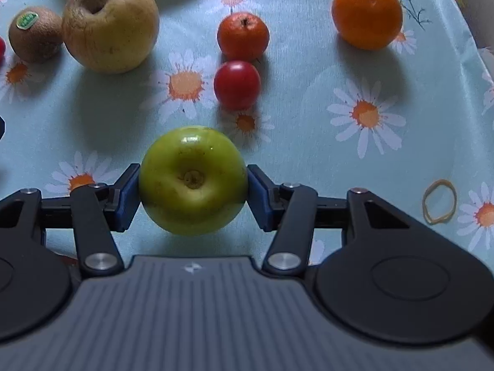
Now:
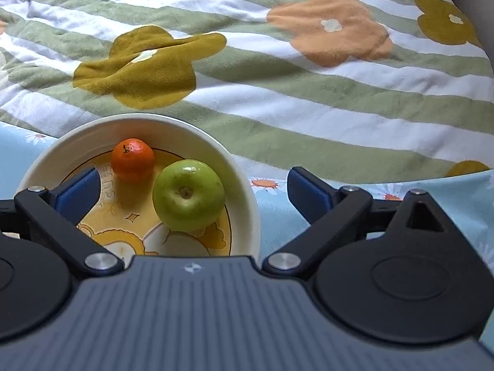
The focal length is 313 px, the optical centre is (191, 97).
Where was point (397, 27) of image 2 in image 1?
out of view
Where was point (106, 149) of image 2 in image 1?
out of view
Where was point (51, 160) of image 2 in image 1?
out of view
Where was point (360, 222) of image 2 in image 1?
on the gripper
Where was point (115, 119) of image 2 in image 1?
out of view
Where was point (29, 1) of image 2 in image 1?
out of view
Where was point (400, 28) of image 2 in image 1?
out of view
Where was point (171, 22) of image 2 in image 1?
out of view
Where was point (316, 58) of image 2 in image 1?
out of view
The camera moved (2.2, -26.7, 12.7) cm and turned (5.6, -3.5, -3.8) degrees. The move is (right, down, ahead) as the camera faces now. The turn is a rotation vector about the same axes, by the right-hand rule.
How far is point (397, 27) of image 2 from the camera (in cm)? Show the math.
Same point in image 1: out of view, so can't triangulate
Depth ≈ 60.9 cm
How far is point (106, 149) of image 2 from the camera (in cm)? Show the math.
Same point in image 1: out of view, so can't triangulate
Depth ≈ 27.0 cm
